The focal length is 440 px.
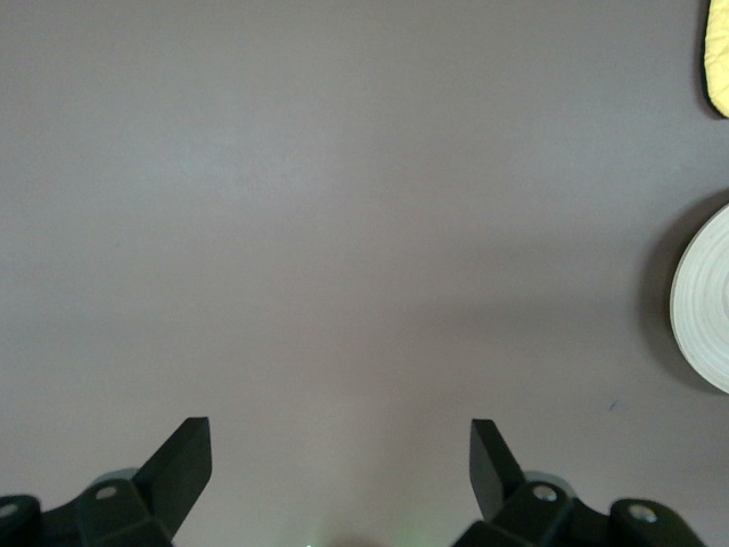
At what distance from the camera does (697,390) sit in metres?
0.64

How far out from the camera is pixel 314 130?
1.924 ft

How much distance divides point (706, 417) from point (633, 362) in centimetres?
14.3

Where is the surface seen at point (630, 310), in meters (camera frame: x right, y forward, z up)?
(0.372, 0.622, -0.046)

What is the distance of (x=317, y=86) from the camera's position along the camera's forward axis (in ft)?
1.89

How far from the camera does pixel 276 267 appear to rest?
621 mm

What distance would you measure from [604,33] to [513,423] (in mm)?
543

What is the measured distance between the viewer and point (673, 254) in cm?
60.6

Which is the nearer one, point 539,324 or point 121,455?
point 539,324

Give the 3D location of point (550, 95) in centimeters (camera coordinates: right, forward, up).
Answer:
(23.8, 57.2, 23.9)

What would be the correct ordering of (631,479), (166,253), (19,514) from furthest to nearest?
(631,479) → (166,253) → (19,514)

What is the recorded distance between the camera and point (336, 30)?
1.849 feet

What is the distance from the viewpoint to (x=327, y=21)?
1.843 ft

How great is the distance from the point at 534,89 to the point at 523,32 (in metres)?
0.07

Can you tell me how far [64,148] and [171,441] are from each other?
63.0 cm

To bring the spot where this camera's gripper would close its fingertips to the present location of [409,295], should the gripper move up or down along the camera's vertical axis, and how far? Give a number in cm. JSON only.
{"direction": "up", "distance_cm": 3.8}

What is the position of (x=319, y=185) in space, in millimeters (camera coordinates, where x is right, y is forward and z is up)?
(-66, 599, 126)

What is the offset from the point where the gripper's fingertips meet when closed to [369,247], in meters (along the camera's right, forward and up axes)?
(0.012, 0.449, 0.104)

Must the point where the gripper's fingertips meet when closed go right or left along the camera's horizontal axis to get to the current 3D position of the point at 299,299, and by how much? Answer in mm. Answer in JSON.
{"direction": "left", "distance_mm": 88}

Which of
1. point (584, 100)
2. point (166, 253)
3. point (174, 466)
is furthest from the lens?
point (166, 253)

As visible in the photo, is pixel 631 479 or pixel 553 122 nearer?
pixel 553 122

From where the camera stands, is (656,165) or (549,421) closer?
(656,165)

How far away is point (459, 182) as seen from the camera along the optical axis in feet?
1.95

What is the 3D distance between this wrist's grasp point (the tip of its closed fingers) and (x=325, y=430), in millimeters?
530

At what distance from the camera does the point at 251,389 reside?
2.149ft

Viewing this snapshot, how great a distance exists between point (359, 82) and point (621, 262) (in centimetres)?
43.3

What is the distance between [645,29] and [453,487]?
26.98 inches
